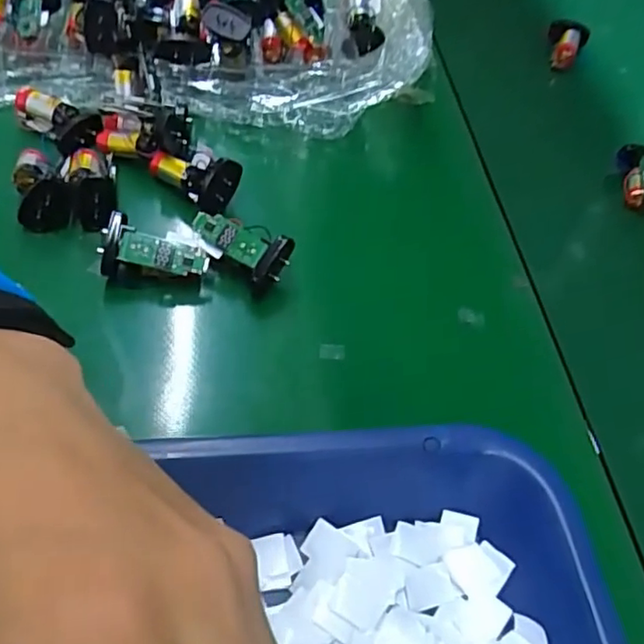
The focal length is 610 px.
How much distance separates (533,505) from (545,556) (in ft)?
0.06

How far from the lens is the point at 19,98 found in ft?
1.25

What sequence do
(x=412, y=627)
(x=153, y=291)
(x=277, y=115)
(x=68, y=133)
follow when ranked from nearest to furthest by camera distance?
(x=412, y=627), (x=153, y=291), (x=68, y=133), (x=277, y=115)

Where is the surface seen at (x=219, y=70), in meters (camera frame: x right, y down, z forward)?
(-0.067, -0.166, 0.405)

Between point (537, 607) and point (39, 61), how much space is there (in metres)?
0.43

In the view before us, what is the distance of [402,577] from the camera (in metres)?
0.24

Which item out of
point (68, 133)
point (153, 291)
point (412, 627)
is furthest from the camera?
point (68, 133)

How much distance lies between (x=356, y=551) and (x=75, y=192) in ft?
0.74

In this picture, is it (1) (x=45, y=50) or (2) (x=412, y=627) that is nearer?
(2) (x=412, y=627)

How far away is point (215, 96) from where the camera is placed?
413 millimetres

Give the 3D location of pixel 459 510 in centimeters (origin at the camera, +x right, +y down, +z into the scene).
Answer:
(5.7, 7.9, 25.6)

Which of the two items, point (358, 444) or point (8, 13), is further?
point (8, 13)

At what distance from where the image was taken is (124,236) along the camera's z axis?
0.30 m

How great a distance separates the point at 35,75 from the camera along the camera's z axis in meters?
0.41

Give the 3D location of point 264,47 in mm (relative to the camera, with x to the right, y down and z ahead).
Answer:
(-42, -199, 446)

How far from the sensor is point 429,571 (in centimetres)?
24.3

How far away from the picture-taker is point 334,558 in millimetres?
241

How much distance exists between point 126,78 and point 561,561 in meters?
0.35

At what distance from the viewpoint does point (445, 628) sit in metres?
0.23

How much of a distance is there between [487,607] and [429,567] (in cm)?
2.6

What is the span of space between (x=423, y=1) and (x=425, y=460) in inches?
15.15

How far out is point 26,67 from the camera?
412mm
